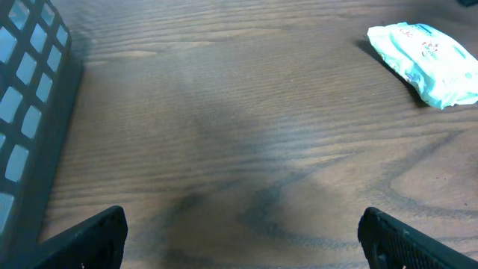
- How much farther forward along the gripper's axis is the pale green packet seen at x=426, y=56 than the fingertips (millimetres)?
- About 175 millimetres.
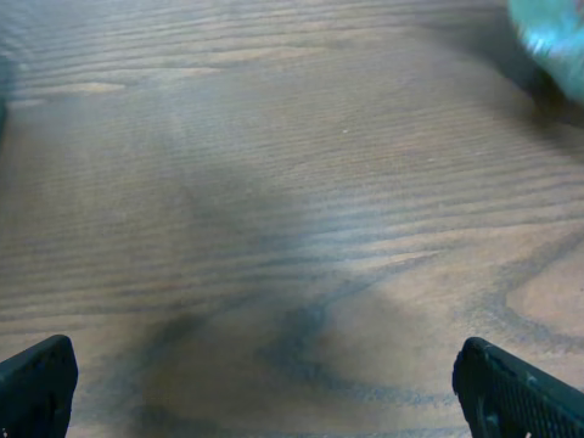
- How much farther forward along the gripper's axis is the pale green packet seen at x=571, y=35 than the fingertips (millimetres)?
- About 179 millimetres.
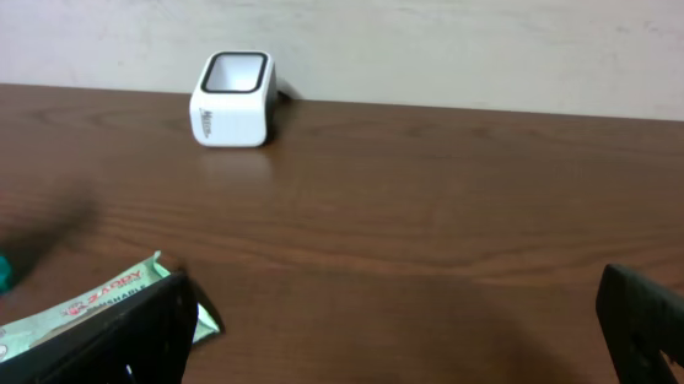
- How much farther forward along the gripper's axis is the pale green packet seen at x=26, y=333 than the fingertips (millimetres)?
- About 89 millimetres.
